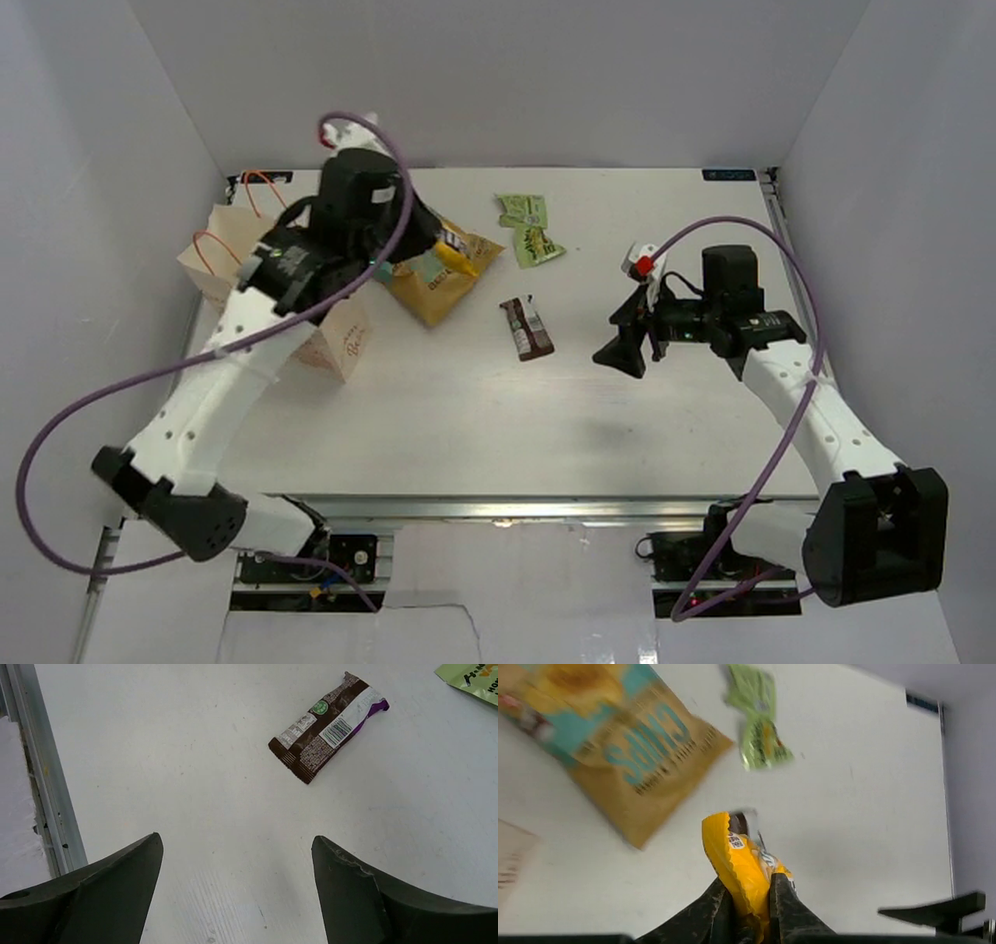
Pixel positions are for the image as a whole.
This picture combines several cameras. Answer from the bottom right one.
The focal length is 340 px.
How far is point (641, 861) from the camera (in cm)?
45.6
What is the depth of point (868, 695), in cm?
68.4
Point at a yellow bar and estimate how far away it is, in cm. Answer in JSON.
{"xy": [735, 857], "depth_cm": 11.9}
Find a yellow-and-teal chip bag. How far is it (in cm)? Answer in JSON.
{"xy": [610, 726], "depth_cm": 39.4}
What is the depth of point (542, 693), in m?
0.36
